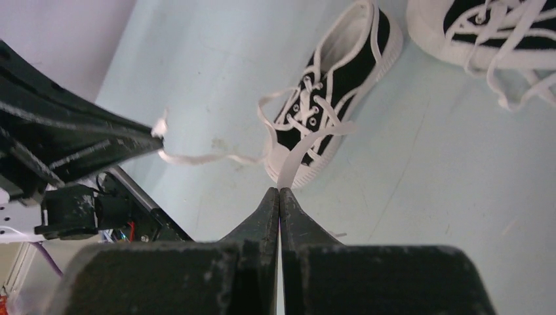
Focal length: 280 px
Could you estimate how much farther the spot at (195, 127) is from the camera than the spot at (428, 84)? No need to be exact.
~7 inches

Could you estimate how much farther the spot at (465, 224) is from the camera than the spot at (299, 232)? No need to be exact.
~9 inches

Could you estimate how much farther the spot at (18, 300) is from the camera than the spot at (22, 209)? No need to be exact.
~13 inches

